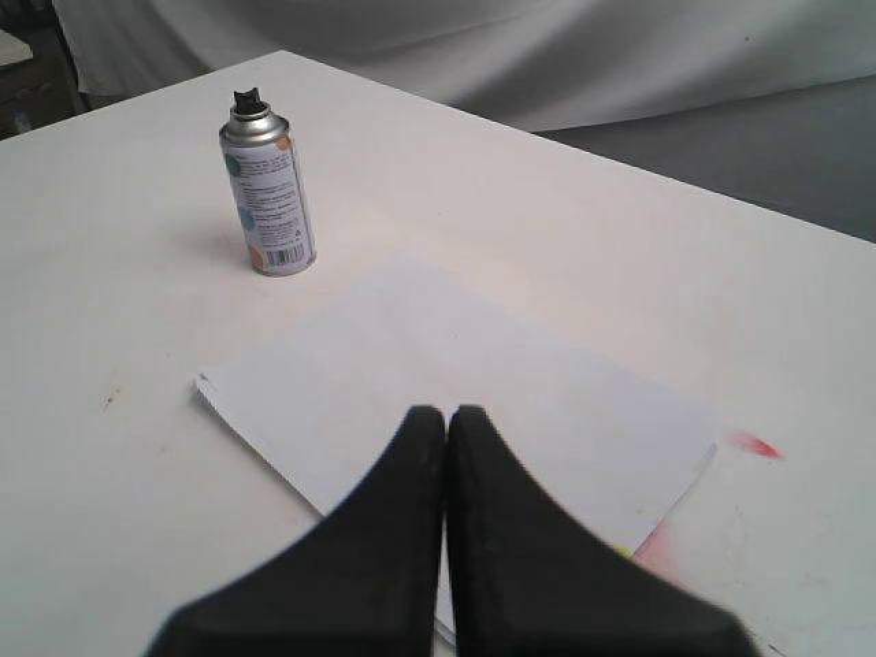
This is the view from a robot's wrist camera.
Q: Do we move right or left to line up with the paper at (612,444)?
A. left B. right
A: B
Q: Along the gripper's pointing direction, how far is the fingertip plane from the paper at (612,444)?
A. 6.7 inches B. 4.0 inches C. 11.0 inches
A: C
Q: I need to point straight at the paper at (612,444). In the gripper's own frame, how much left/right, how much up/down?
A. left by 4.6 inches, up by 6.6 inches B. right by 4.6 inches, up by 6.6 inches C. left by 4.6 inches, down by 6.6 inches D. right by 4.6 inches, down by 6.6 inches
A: D
